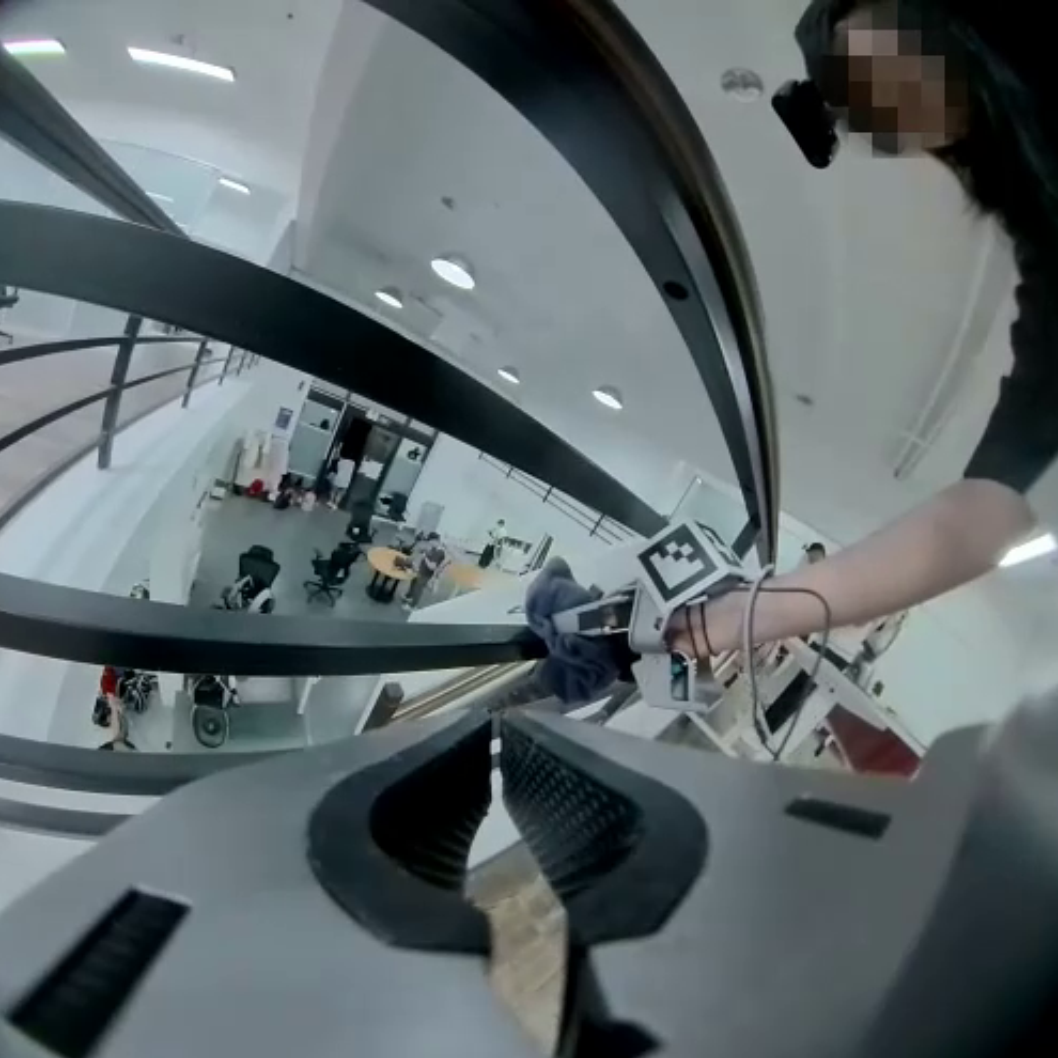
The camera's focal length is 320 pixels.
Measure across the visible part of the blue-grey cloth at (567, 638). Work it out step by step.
Physical size ≈ 17.2 cm
Endpoints: (546, 562), (585, 702)
Size in pixels = √((585 - 546)² + (702 - 562)²) = 145 px
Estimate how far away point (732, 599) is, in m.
0.252
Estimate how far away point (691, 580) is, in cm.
25.4
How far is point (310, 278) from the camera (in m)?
4.782
